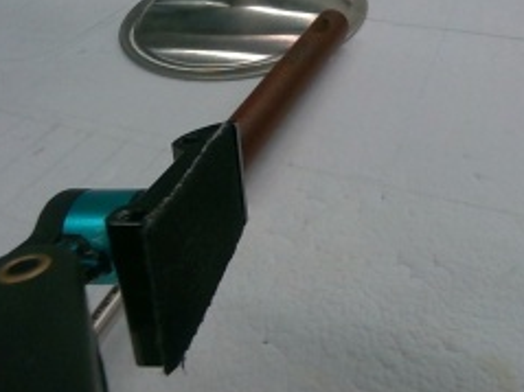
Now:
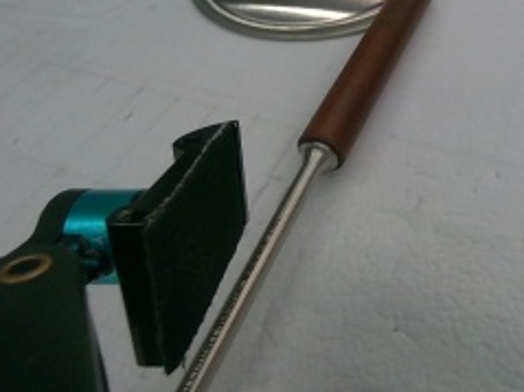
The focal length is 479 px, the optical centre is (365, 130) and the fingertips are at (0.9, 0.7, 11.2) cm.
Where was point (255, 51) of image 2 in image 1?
[173, 90]
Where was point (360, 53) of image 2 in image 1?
[262, 87]
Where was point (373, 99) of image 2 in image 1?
[272, 129]
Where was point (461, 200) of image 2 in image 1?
[345, 220]
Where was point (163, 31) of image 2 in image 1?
[87, 74]
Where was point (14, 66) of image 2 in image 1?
out of view
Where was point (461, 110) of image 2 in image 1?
[358, 140]
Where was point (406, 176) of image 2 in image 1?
[297, 200]
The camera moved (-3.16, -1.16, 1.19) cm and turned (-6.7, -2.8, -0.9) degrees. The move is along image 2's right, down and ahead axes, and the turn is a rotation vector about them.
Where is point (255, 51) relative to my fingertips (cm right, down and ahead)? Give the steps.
Match in image 1: (173, 90)
Lens distortion: small
Without the rotation = (173, 90) rotated by (6.7, 2.8, 0.9) degrees = (198, 31)
Parallax in x = 198 - 255 = -57 px
Pixels from centre = 198 - 365 = -167 px
Depth = (focal length * move right - pixels from centre * move ahead) / parallax = (479 * (-3.16) - (-167) * 1.19) / (-57) = (-1513.64 - (-198.73)) / (-57) = -1314.91 / (-57) = 23.1 cm
Right of the camera = (x - centre x) * depth / focal length = (255 - 365) * 23.1 / 479 = -5.3 cm
Down from the camera = (y - centre y) * depth / focal length = (51 - 130) * 23.1 / 479 = -3.8 cm
From the fingertips = (right, down, depth) - fingertips = (-5.3, -3.8, 23.1) - (0.9, 0.7, 11.2) = (-6.2, -4.5, 11.9) cm
Between the fingers? no
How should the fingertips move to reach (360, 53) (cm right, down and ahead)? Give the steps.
Match in image 1: (262, 87)
Lens distortion: small
Without the rotation = (262, 87) rotated by (6.7, 2.8, 0.9) degrees = (286, 29)
Parallax in x = 286 - 360 = -74 px
Pixels from centre = 286 - 365 = -79 px
Depth = (focal length * move right - pixels from centre * move ahead) / parallax = (479 * (-3.16) - (-79) * 1.19) / (-74) = (-1513.64 - (-94.01)) / (-74) = -1419.63 / (-74) = 19.2 cm
Right of the camera = (x - centre x) * depth / focal length = (360 - 365) * 19.2 / 479 = -0.2 cm
Down from the camera = (y - centre y) * depth / focal length = (53 - 130) * 19.2 / 479 = -3.1 cm
From the fingertips = (right, down, depth) - fingertips = (-0.2, -3.1, 19.2) - (0.9, 0.7, 11.2) = (-1.1, -3.8, 8.0) cm
Between the fingers? no
